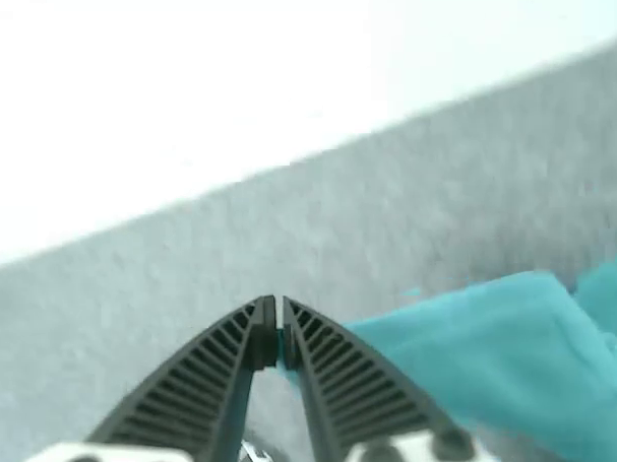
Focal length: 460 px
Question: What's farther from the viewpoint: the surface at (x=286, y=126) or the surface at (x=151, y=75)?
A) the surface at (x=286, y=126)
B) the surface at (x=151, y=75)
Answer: A

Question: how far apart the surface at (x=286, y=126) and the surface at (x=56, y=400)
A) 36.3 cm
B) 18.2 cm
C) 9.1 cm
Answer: A

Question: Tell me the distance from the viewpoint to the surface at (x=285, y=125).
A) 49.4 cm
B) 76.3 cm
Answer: A

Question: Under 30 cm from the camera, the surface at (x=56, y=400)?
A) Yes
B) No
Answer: B

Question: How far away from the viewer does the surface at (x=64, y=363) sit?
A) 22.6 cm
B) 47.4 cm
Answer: B

